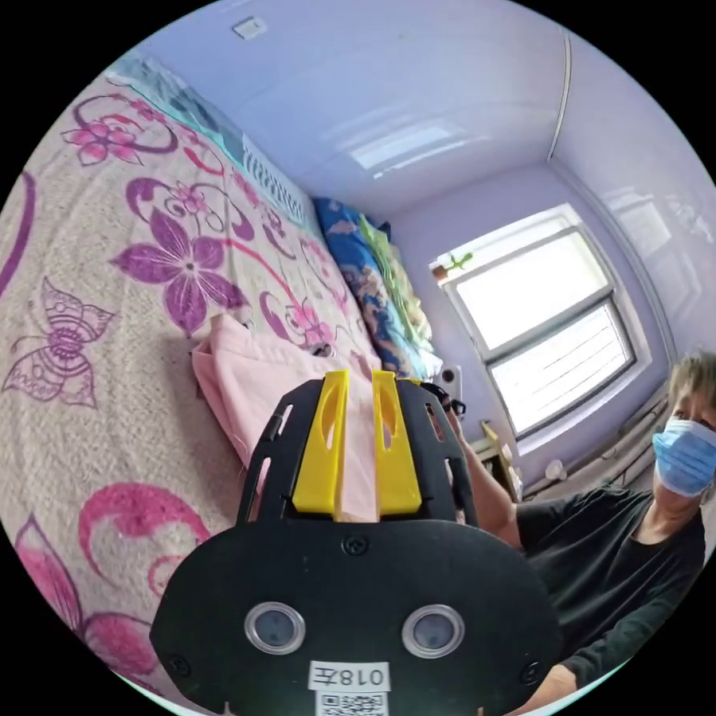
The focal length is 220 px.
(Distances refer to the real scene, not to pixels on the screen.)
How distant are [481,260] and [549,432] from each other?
1.458m

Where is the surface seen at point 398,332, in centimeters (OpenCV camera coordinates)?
(17.1, -10.9, 93.5)

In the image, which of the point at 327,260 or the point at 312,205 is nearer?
the point at 327,260

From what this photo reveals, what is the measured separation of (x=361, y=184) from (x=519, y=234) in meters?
1.393

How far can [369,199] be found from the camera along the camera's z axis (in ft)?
4.710

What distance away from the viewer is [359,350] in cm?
68.8

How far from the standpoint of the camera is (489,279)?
1.493 m

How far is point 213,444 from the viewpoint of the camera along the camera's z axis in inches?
5.64

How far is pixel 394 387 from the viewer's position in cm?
10.6

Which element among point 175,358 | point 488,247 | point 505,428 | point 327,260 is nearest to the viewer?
point 175,358

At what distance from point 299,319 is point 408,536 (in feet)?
1.338

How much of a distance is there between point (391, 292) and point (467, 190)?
4.778 ft

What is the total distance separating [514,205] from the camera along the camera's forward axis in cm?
137.4

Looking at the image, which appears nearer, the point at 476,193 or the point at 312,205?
the point at 312,205

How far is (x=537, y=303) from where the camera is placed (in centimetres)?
136.4

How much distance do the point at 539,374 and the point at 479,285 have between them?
2.920 ft

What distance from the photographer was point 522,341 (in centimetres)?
138.7

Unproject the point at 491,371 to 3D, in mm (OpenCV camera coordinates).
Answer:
(1052, 95, 1573)

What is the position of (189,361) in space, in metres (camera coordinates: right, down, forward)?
(-0.143, 0.001, 0.158)

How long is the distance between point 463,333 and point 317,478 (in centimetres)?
159.3

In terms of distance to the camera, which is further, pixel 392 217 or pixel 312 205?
pixel 392 217

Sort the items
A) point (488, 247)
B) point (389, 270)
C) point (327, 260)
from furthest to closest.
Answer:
point (488, 247) > point (389, 270) > point (327, 260)

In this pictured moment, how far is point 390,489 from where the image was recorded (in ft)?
0.205
